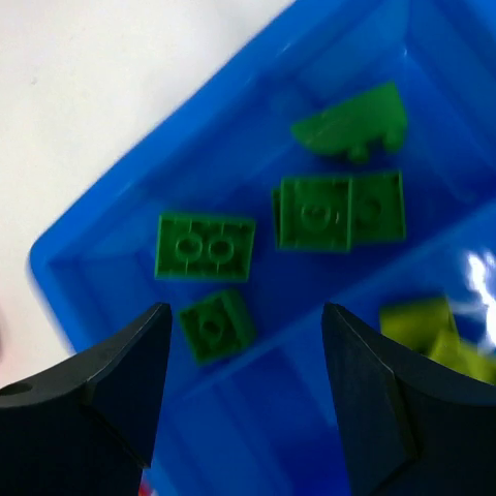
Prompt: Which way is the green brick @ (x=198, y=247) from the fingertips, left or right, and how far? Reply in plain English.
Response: 0.024m left, approximately.

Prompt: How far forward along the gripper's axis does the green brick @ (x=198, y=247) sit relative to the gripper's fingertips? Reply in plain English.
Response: I'd say 0.055m.

